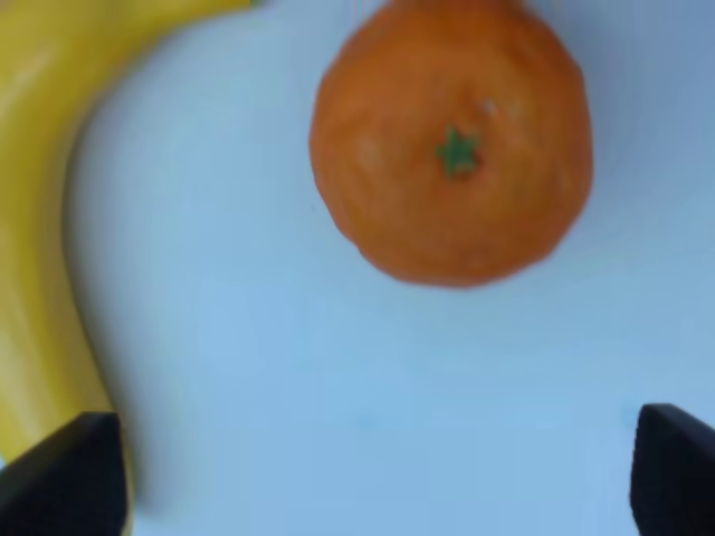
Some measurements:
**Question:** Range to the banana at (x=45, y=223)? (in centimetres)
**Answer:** 20.4 centimetres

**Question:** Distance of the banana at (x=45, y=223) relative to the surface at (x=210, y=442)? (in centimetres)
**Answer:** 9.4 centimetres

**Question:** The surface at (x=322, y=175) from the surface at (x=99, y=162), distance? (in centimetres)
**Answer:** 8.4 centimetres

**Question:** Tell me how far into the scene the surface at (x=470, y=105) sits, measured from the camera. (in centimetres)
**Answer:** 15.3 centimetres

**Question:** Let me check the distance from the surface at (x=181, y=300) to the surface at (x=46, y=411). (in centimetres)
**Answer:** 5.2 centimetres

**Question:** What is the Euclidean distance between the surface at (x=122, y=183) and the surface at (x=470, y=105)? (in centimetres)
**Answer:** 11.9 centimetres

